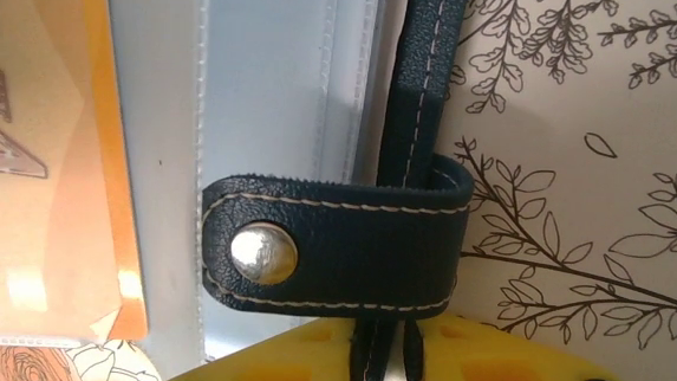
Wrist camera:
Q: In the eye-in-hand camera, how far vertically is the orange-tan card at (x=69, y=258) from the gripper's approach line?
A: 12 millimeters up
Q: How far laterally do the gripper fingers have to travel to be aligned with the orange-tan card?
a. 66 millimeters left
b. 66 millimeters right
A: a. 66 millimeters left
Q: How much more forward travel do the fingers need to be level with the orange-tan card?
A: 8 millimeters
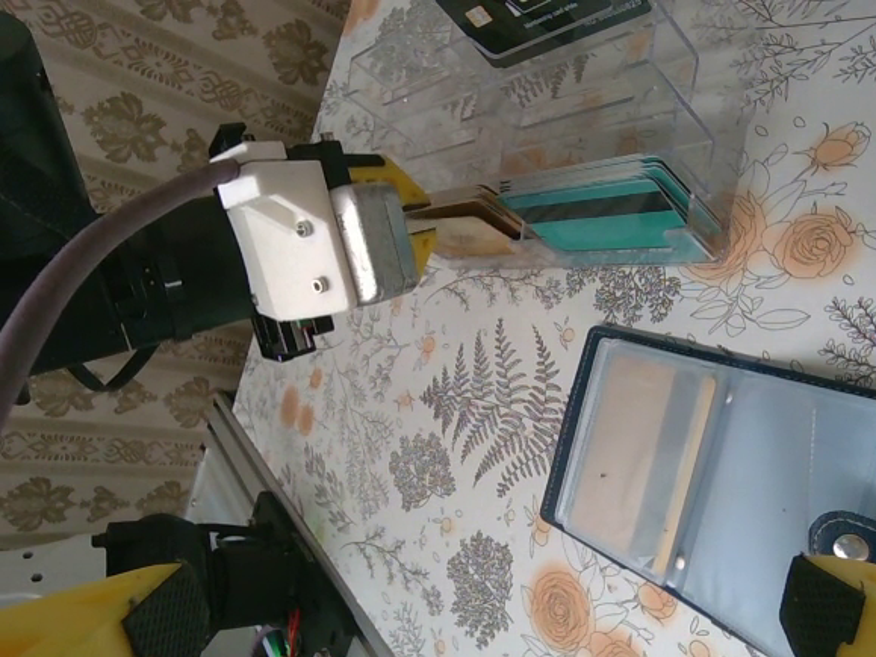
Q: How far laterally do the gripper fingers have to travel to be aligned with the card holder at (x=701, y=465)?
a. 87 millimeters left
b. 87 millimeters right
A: b. 87 millimeters right
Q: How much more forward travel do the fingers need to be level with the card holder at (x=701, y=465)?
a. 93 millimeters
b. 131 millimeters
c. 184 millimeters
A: b. 131 millimeters
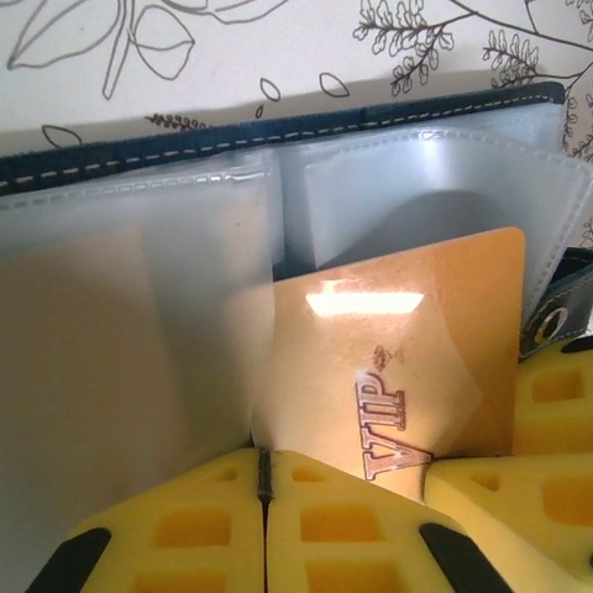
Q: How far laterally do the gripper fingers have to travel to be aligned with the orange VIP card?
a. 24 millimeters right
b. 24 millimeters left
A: a. 24 millimeters right
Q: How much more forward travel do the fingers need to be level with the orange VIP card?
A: 7 millimeters
